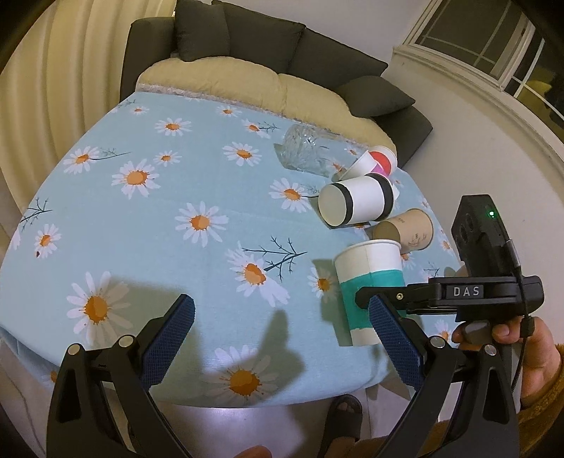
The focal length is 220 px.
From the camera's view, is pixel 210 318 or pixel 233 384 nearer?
pixel 233 384

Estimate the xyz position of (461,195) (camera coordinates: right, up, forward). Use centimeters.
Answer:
(69.3, 15.8, 62.6)

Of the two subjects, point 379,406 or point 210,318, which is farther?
point 379,406

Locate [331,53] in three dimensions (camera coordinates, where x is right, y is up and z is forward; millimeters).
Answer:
(262, 992, 855)

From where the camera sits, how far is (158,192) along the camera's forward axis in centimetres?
20.8

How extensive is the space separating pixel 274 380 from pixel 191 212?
177 millimetres

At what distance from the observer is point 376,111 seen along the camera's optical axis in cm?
83.0

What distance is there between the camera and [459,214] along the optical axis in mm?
166

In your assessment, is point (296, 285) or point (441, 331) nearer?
point (296, 285)

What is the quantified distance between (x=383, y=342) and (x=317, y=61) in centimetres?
129.6

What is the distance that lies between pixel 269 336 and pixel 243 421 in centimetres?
47.9

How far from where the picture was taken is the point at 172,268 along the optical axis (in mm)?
170

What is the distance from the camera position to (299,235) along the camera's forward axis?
0.25m

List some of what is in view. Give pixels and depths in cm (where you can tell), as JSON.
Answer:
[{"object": "pink-banded cup", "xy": [373, 163], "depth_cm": 31.4}, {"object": "brown cup", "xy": [405, 230], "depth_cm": 25.9}, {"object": "clear glass", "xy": [303, 151]}, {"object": "daisy tablecloth", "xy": [176, 218], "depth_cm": 19.9}, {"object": "sofa", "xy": [264, 70], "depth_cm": 78.9}]

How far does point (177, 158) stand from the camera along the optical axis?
24.7cm

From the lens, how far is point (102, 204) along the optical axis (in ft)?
0.55

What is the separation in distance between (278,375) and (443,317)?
0.29 metres

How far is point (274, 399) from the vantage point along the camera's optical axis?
13.9 cm
